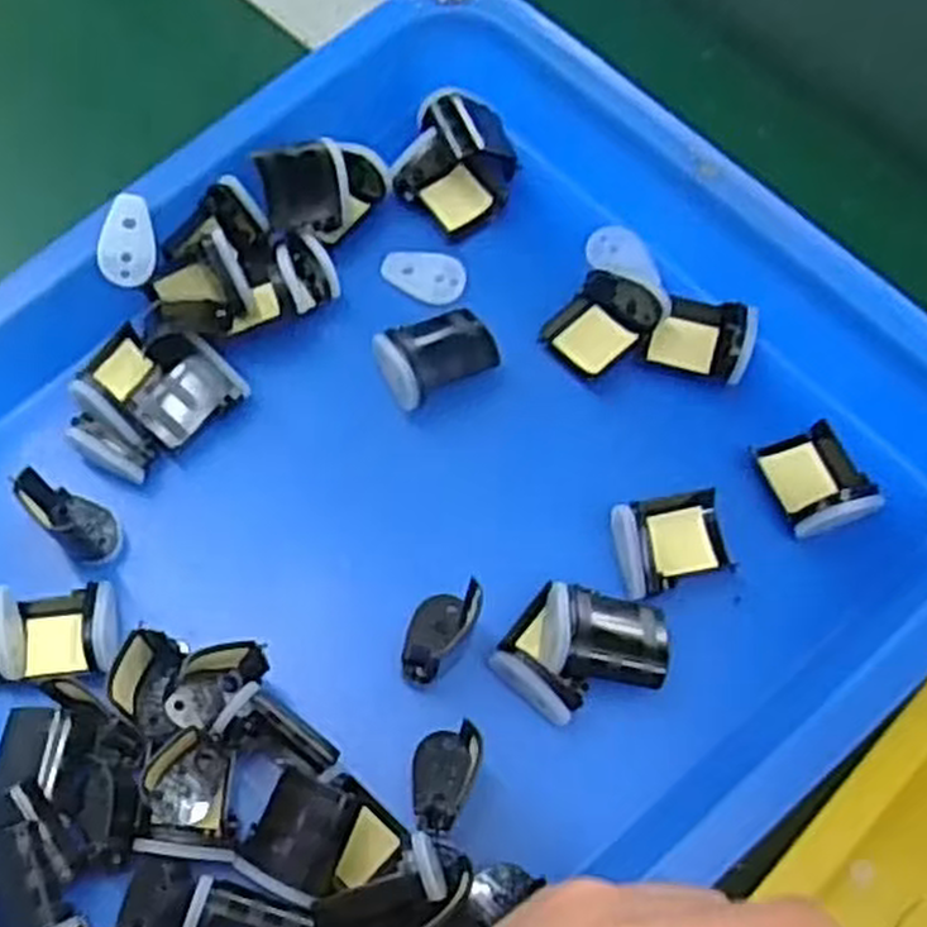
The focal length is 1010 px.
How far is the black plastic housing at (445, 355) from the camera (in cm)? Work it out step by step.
Endpoints: (385, 381), (489, 329)
Physical size ≈ 4.7 cm
Size in the image = √((489 - 385)² + (381 - 329)²) = 116 px
Distance = focal length × physical size / size in the image = 1010 × 4.7 / 116 = 40.9 cm
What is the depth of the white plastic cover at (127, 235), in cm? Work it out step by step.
Endpoints: (127, 192), (127, 290)
Physical size ≈ 4.0 cm
Size in the image = 290 - 192 = 98 px
Distance = focal length × physical size / size in the image = 1010 × 4.0 / 98 = 41.2 cm
